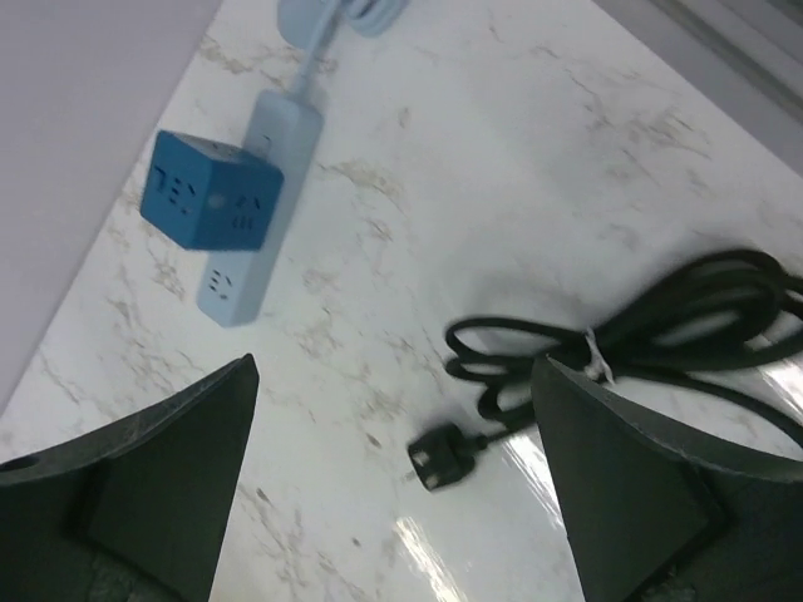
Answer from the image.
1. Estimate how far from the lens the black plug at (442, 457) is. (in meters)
0.287 meters.
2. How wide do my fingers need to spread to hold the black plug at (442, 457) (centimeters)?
3.8 centimeters.
